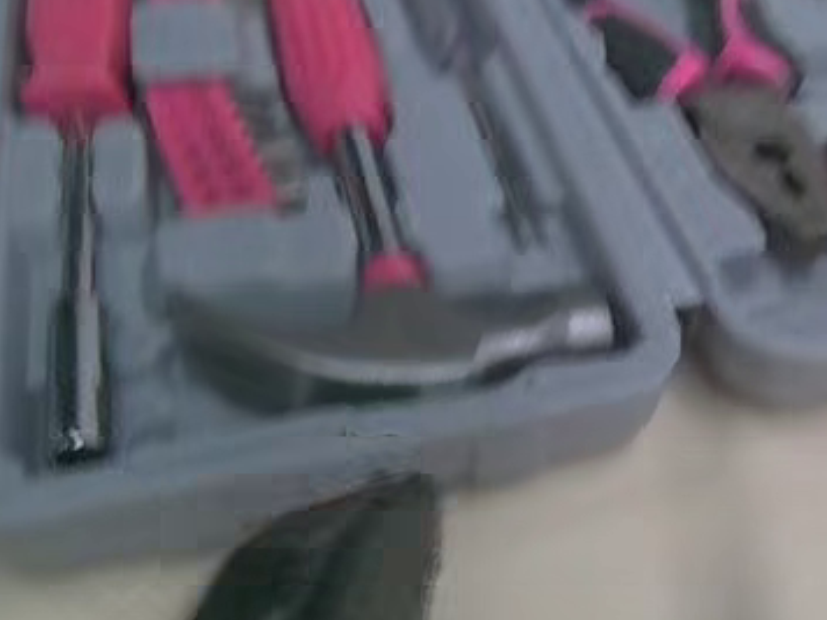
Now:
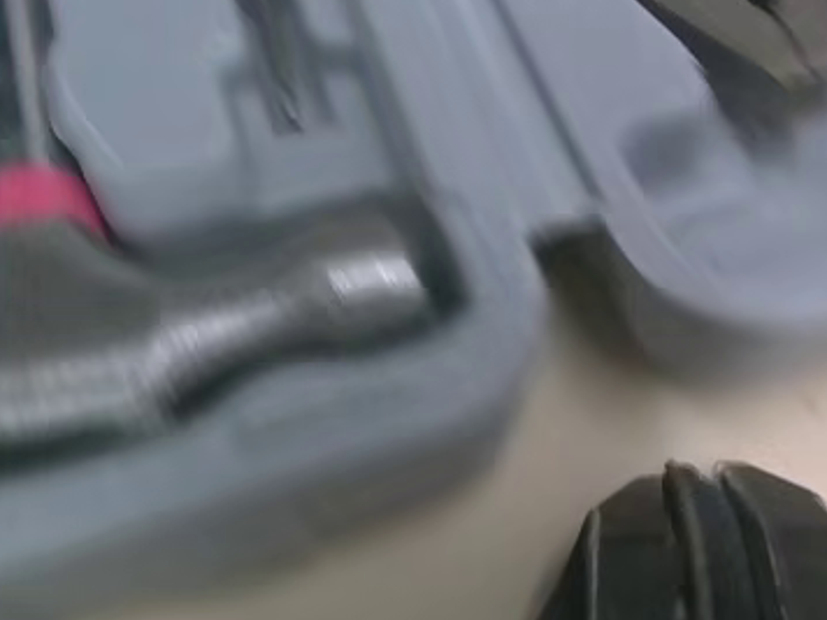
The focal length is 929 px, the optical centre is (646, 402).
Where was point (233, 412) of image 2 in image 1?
[516, 384]
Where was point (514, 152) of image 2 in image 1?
[659, 264]
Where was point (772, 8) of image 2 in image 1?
[800, 196]
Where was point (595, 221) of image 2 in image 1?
[704, 304]
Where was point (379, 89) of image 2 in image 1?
[580, 227]
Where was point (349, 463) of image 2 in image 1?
[581, 412]
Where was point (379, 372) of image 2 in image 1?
[593, 370]
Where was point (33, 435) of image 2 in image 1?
[417, 387]
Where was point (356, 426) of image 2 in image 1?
[583, 394]
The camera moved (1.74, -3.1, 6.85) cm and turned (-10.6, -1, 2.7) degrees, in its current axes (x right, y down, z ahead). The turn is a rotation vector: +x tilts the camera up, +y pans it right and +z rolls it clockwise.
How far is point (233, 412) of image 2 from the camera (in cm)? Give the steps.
Match in image 1: (516, 384)
Lens distortion: small
With the camera's turn undone = (516, 384) rotated by (10.6, 1, -2.7) degrees = (525, 216)
Disparity in x = 525 - 233 = 292 px
Pixels from centre = 525 - 646 = -121 px
Depth = (focal length × move right - pixels from centre × move ahead) / disparity = (929 × 1.74 - (-121) × 6.85) / 292 = (1616.46 - (-828.85)) / 292 = 2445.31 / 292 = 8.4 cm
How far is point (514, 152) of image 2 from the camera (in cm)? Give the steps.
Match in image 1: (659, 264)
Lens distortion: small
With the camera's turn undone = (659, 264) rotated by (10.6, 1, -2.7) degrees = (665, 80)
Disparity in x = 665 - 514 = 151 px
Pixels from centre = 665 - 646 = 19 px
Depth = (focal length × move right - pixels from centre × move ahead) / disparity = (929 × 1.74 - 19 × 6.85) / 151 = (1616.46 - 130.15) / 151 = 1486.31 / 151 = 9.8 cm
